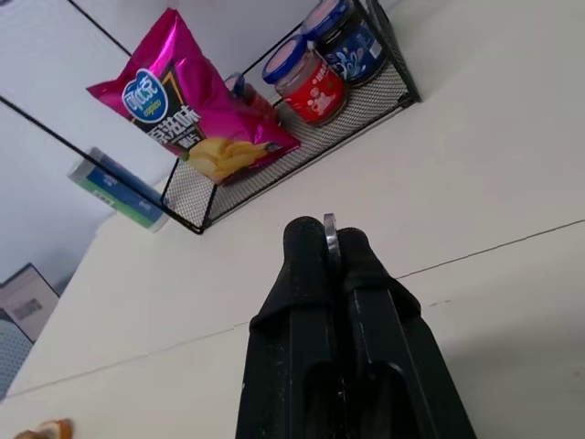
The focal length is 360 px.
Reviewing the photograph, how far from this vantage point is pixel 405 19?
0.406 m

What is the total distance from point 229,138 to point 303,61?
4.12 inches

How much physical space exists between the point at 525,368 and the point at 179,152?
0.353m

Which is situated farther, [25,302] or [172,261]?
[25,302]

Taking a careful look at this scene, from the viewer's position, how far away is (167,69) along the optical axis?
32.3cm

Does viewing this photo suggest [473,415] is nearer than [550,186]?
Yes

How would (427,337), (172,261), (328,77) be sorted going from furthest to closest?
(172,261)
(328,77)
(427,337)

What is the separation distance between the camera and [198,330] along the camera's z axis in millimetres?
331

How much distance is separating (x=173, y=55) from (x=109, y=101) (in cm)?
9.8

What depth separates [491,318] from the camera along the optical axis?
6.76 inches

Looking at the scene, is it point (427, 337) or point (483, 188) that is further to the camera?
point (483, 188)

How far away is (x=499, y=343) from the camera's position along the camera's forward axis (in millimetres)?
164

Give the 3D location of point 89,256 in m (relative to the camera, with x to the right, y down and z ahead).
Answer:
(-0.419, 0.075, 0.747)

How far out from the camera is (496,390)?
155 millimetres

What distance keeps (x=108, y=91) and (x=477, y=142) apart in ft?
1.118

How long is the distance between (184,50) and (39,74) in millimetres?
401

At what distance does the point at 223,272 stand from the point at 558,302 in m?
0.273

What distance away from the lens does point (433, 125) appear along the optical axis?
0.278 metres

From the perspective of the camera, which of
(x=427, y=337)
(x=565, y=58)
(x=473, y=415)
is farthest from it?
(x=565, y=58)

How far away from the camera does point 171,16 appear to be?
0.988 feet

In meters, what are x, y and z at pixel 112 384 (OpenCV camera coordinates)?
(-0.189, 0.175, 0.380)

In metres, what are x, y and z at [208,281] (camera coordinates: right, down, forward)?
(-0.083, 0.062, 0.370)

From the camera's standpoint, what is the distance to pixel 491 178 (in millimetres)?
217
